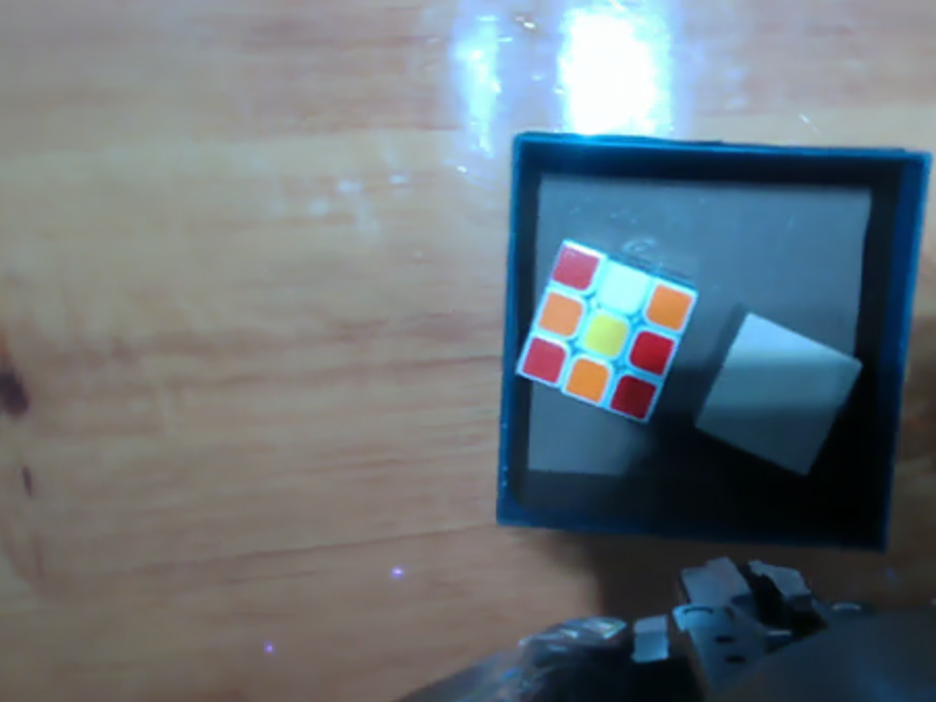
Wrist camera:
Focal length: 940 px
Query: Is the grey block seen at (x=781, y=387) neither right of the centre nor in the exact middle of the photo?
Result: no
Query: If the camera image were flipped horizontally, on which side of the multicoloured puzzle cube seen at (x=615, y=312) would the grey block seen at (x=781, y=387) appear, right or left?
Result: left
